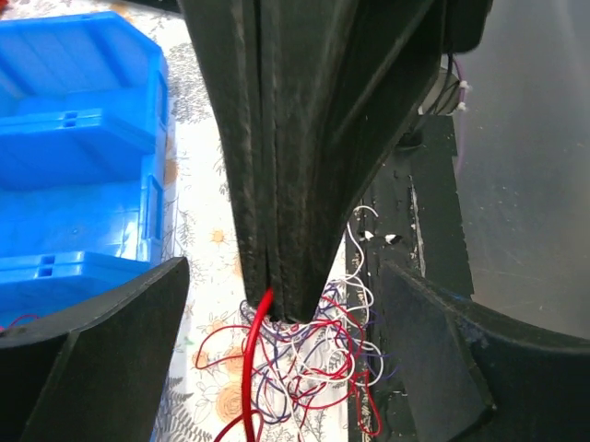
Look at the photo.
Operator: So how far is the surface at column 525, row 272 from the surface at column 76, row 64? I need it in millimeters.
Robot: Straight-line distance, the surface at column 525, row 272 to the surface at column 76, row 64: 611 millimeters.
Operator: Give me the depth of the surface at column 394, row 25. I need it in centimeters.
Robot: Measured from the camera, the surface at column 394, row 25 is 7.5 centimeters away.
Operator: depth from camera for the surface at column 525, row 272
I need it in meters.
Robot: Relative to the camera, the surface at column 525, row 272 sits at a depth of 0.410 meters.
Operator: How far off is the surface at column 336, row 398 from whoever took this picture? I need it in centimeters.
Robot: In camera coordinates, the surface at column 336, row 398 has a depth of 36.5 centimeters.
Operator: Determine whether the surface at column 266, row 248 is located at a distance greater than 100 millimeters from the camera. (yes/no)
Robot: No
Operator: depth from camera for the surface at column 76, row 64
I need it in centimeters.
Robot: The camera is separated from the surface at column 76, row 64 by 46.6 centimeters.
